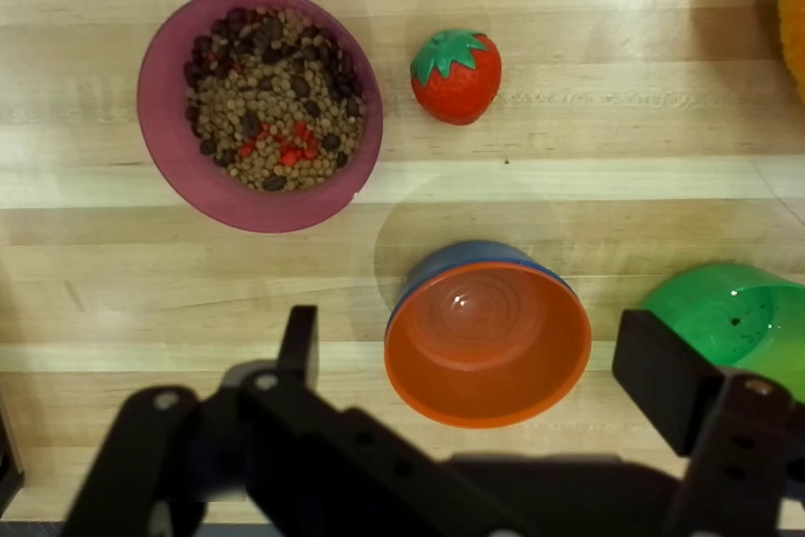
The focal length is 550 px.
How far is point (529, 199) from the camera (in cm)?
33.2
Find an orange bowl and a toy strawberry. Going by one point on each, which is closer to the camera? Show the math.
Orange bowl: at (480, 399), depth ≈ 35.6 cm
Toy strawberry: at (459, 77), depth ≈ 25.9 cm
Depths: 25.9 < 35.6
Answer: toy strawberry
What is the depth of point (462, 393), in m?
0.36
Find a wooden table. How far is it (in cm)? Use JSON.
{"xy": [115, 297], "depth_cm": 37.5}
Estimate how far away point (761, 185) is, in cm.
32.5
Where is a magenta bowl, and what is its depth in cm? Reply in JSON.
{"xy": [162, 127], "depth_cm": 28.2}
